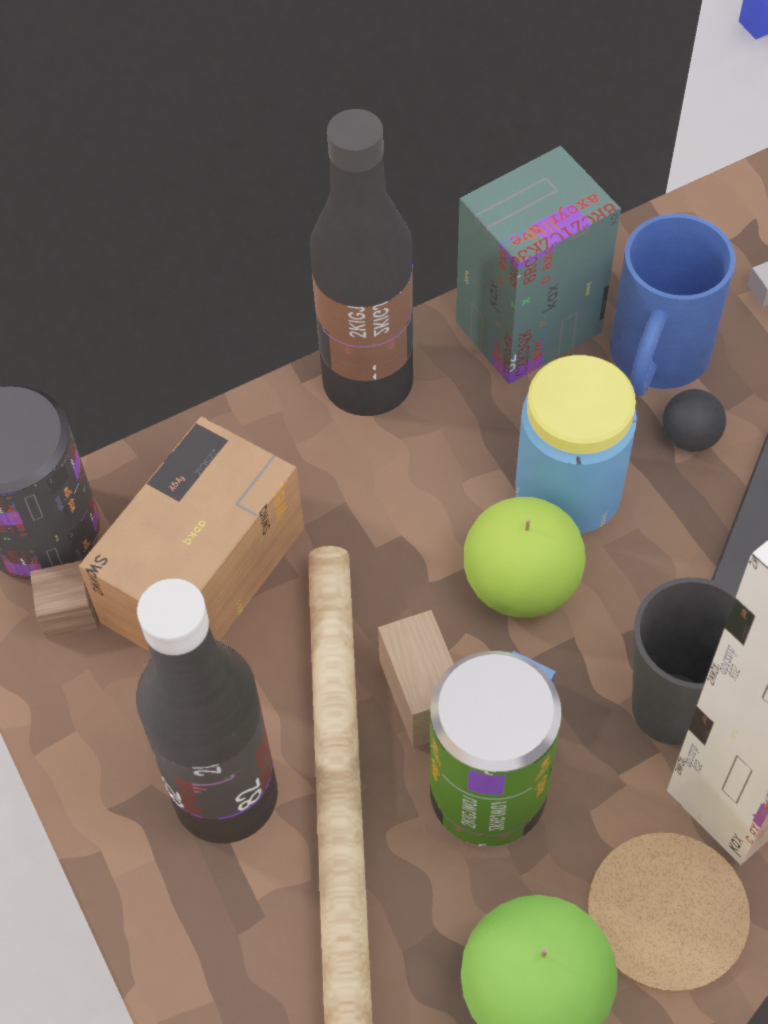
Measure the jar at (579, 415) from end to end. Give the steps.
True size ≈ 9.3 cm
Edges: (561, 508), (591, 357)
Apparent size = √((591 - 561)² + (508 - 357)²) = 154 px
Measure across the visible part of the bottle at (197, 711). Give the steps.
True size ≈ 5.7 cm
Edges: (145, 731), (256, 690)
Apparent size = √((256 - 145)² + (731 - 690)²) = 118 px
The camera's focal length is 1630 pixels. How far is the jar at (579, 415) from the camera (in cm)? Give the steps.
Distance = focal length × true size / apparent size = 1630 × 9.3 / 154 = 98.4 cm
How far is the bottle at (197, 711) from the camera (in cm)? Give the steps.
Distance = focal length × true size / apparent size = 1630 × 5.7 / 118 = 78.7 cm
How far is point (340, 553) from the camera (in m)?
0.98
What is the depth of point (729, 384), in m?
1.06
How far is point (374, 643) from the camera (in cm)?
97.3
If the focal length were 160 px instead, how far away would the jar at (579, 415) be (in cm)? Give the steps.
Distance = focal length × true size / apparent size = 160 × 9.3 / 154 = 9.7 cm
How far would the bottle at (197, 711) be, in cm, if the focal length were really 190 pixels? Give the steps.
Distance = focal length × true size / apparent size = 190 × 5.7 / 118 = 9.2 cm
